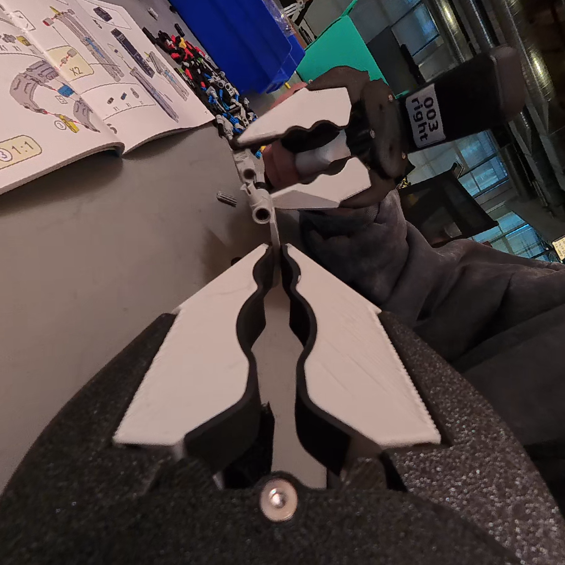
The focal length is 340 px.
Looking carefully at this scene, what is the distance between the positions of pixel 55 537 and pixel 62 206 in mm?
157

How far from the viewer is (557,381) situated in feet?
0.986

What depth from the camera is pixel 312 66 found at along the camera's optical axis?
1349 millimetres

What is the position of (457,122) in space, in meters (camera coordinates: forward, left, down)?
(0.233, -0.121, -0.111)

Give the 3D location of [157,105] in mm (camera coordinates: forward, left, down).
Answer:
(269, 99, -141)

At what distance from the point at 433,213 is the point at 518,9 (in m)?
4.460

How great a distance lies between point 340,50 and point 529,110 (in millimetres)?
4680

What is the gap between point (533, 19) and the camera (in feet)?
13.256

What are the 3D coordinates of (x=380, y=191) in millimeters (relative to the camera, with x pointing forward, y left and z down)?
(258, -75, -69)

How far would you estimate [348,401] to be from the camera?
0.071 meters

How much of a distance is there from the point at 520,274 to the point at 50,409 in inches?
17.54

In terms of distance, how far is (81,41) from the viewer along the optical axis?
22.5cm

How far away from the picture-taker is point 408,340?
0.283 ft

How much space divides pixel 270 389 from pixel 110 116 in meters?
0.206

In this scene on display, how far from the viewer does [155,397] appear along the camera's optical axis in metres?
0.072

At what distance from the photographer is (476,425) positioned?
0.218 ft

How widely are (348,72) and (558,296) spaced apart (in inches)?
12.52

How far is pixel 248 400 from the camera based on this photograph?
71 mm
